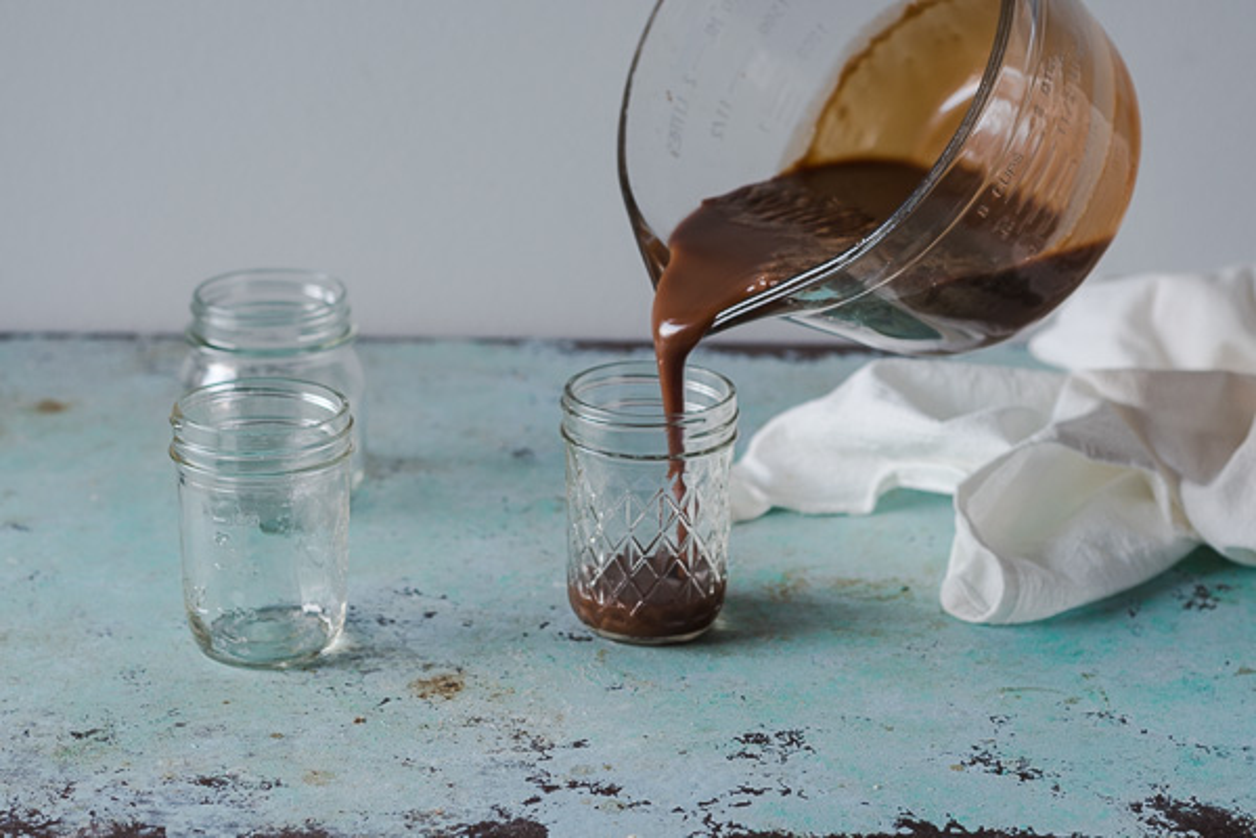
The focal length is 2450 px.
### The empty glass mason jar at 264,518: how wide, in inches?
2.5

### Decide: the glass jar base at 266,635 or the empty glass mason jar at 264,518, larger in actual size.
empty glass mason jar

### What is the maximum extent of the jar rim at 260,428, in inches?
2.8

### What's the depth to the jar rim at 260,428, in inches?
37.8

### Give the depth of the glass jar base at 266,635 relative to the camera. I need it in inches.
36.8

